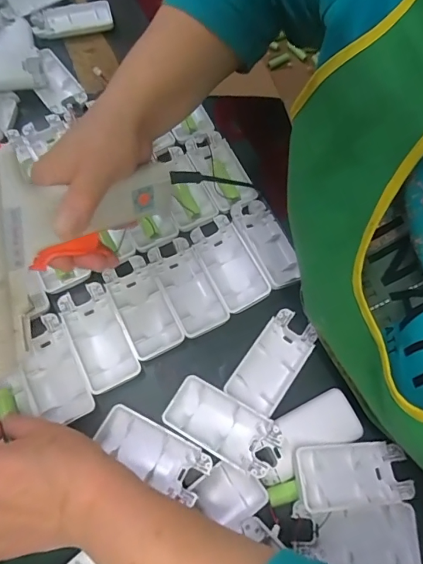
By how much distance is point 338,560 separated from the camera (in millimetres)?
335

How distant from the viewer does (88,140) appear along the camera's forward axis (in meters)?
0.305

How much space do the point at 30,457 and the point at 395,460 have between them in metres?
0.280

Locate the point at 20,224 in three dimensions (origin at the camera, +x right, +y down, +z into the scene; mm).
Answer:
(-128, -39, 296)

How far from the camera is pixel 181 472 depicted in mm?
353

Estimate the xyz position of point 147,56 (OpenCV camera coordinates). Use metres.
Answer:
(-0.049, -0.171, 0.326)

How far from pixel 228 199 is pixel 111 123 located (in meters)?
0.163

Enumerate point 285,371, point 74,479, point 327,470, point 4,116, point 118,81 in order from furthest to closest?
point 4,116 → point 285,371 → point 327,470 → point 118,81 → point 74,479

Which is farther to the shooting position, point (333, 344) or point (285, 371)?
point (285, 371)

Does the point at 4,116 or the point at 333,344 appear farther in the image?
the point at 4,116

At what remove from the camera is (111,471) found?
0.953 ft

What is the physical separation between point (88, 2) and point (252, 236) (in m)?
0.385

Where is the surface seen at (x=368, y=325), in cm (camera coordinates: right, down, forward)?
(9.2, 2.6, 25.3)

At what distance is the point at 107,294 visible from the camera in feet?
1.335

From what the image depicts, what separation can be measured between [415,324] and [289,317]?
0.151m

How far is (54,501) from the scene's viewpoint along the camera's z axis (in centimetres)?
28.6

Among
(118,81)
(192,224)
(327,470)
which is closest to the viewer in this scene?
(118,81)

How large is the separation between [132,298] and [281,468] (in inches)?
7.77

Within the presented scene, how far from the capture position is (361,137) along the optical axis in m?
0.257

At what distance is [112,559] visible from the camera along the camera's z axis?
26.3cm

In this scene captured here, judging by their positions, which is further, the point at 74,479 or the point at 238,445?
the point at 238,445

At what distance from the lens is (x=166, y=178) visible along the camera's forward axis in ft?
1.147

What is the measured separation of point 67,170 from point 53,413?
0.199m
